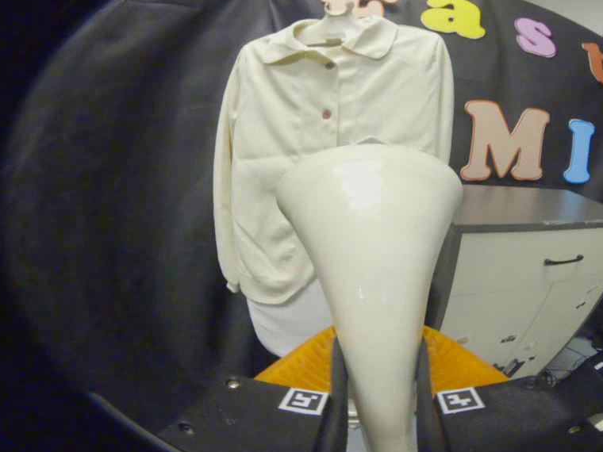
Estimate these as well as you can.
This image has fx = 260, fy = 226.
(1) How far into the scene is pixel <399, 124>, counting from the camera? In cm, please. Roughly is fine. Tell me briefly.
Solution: I'd say 36 centimetres.
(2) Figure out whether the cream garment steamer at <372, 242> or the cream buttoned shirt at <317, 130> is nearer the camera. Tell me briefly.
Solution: The cream garment steamer is the nearer one.
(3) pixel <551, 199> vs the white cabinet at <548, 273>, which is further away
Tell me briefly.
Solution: Looks like pixel <551, 199>.
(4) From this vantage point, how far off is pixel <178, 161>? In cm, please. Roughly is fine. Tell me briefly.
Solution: The camera is 61 centimetres from pixel <178, 161>.
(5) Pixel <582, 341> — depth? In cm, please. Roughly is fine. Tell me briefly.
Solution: It's roughly 62 centimetres from the lens.
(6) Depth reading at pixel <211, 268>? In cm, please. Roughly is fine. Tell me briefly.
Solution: 69 centimetres.
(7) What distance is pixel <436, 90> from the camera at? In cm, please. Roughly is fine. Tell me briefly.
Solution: It's roughly 32 centimetres from the lens.
